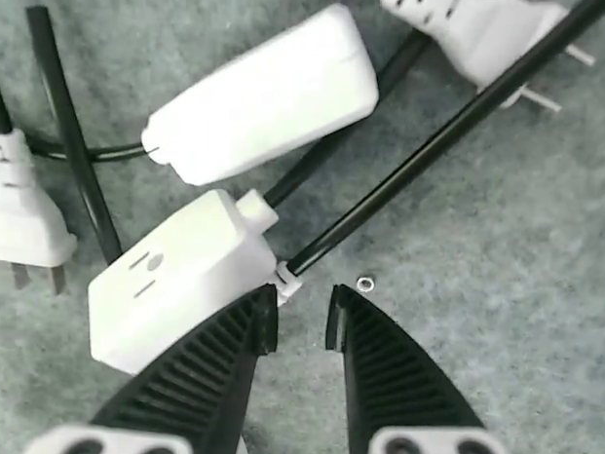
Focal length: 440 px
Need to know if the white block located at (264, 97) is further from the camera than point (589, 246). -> no
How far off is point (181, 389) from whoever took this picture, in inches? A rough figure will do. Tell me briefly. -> Maybe 3 in.
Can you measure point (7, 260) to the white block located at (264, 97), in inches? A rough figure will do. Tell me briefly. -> The distance is about 5 in.
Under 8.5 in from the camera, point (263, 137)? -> yes
